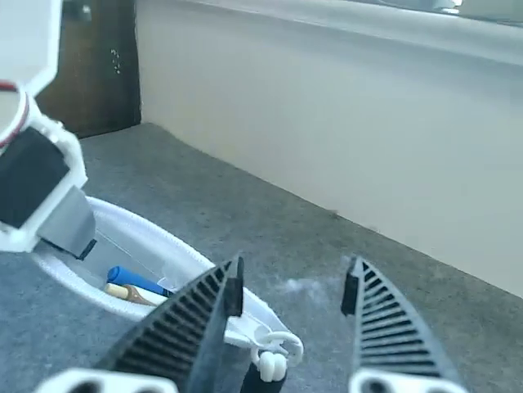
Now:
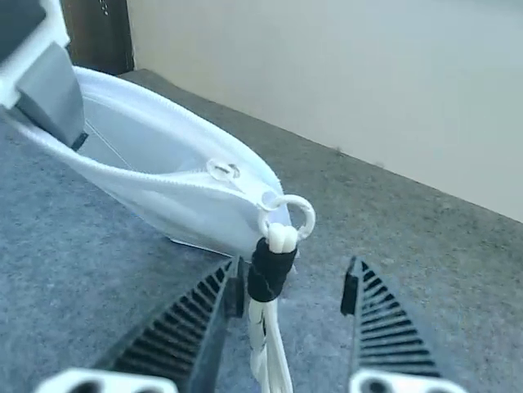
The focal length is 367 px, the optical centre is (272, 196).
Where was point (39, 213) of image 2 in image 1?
[42, 282]
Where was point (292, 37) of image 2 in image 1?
[290, 106]
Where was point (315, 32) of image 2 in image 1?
[311, 103]
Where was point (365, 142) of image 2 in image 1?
[359, 206]
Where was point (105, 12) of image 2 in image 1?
[117, 71]
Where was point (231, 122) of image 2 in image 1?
[231, 180]
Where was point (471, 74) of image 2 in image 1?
[459, 153]
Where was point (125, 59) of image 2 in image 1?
[133, 113]
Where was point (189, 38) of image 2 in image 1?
[193, 98]
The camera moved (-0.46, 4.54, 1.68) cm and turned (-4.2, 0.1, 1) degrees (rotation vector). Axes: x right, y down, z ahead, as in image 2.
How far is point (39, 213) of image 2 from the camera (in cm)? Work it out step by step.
Match in image 1: (42, 282)
Lens distortion: small
Corrected for the turn = (42, 282) rotated by (4.2, -0.1, -1) degrees = (46, 258)
Parallax in y = 258 − 213 = 45 px
Pixels from centre = 258 − 196 = 62 px
Depth = (focal length × move down − pixels from centre × move ahead) ÷ parallax = (367 × 4.54 − 62 × 1.68) ÷ 45 = (1666.18 − 104.16) ÷ 45 = 1562.02 ÷ 45 = 34.7 cm
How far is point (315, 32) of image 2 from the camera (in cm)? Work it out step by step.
Match in image 1: (311, 103)
Lens distortion: small
Corrected for the turn = (311, 103) rotated by (4.2, -0.1, -1) degrees = (309, 73)
Parallax in y = 73 − 32 = 41 px
Pixels from centre = 73 − 196 = -123 px
Depth = (focal length × move down − pixels from centre × move ahead) ÷ parallax = (367 × 4.54 − (-123) × 1.68) ÷ 41 = (1666.18 − (-206.64)) ÷ 41 = 1872.82 ÷ 41 = 45.7 cm
